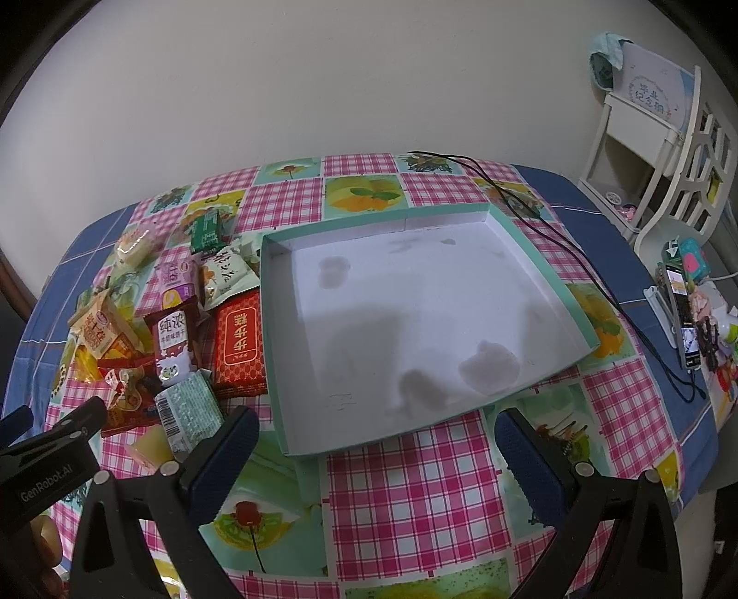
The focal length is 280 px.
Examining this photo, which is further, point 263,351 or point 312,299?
point 312,299

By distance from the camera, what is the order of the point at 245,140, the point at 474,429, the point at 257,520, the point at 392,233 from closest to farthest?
the point at 257,520
the point at 474,429
the point at 392,233
the point at 245,140

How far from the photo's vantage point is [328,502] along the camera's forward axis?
167 mm

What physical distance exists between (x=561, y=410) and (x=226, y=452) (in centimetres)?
25.2

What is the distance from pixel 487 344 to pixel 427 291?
78 millimetres

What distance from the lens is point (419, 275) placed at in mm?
287

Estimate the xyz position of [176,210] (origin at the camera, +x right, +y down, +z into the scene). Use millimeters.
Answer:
(-344, -199, 379)

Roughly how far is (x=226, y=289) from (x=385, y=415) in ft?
0.662

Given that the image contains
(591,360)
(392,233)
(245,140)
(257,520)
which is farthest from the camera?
(245,140)

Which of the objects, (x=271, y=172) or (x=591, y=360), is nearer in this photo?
(x=591, y=360)

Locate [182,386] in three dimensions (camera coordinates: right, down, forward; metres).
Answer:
(-0.151, 0.049, 0.183)

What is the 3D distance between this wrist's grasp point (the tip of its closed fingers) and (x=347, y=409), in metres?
0.087

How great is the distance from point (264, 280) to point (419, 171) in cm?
32.5

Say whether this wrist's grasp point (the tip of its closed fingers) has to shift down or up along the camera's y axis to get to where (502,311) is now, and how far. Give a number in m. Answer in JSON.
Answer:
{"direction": "up", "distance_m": 0.049}

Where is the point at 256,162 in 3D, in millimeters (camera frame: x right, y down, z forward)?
(-227, -312, 449)

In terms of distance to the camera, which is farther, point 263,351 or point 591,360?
point 591,360

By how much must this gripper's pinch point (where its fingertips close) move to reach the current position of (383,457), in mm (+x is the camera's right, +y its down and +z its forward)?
(6, 60, 61)

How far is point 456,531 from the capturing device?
151 mm

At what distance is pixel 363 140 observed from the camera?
0.452m

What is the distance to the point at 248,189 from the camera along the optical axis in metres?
0.393

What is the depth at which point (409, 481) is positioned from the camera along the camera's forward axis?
178mm

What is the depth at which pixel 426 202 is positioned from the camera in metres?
0.365

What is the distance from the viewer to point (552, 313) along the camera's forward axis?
0.855 ft

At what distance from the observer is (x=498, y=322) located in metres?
0.254

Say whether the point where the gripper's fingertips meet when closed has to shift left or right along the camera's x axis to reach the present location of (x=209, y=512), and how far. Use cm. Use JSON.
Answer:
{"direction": "left", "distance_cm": 5.0}

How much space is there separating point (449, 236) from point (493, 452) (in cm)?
24.8

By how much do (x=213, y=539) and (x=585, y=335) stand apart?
0.372 meters
